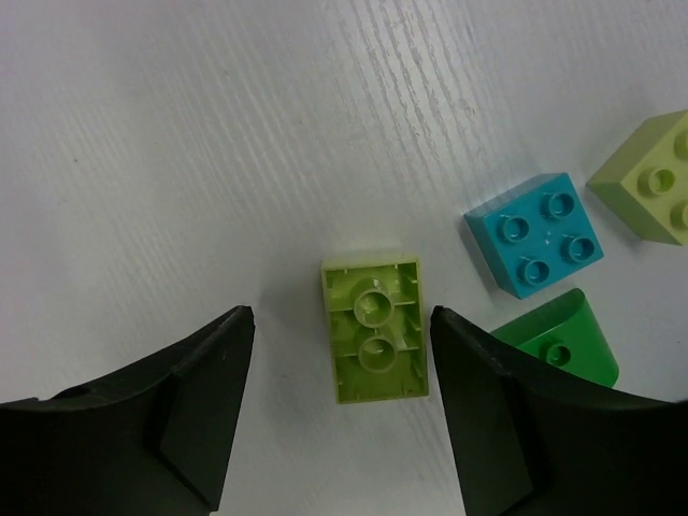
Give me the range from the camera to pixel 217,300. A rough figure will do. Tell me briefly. Pixel 217,300 appears at a camera distance of 157 mm.
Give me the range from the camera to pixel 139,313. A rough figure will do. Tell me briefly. Pixel 139,313 appears at a camera distance of 158 mm.
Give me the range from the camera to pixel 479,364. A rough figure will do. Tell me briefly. Pixel 479,364 appears at a camera distance of 94 mm.
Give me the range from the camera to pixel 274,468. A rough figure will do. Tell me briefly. Pixel 274,468 appears at a camera distance of 168 mm.
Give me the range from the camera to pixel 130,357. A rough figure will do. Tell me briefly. Pixel 130,357 appears at a camera distance of 160 mm.
